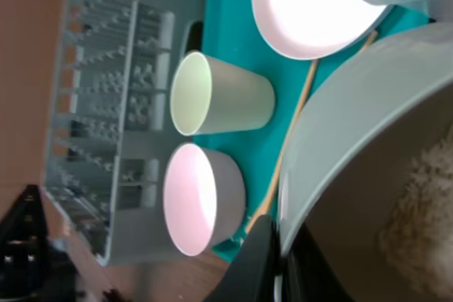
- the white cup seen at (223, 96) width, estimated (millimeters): 67
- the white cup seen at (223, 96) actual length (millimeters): 99
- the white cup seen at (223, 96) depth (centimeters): 30.5
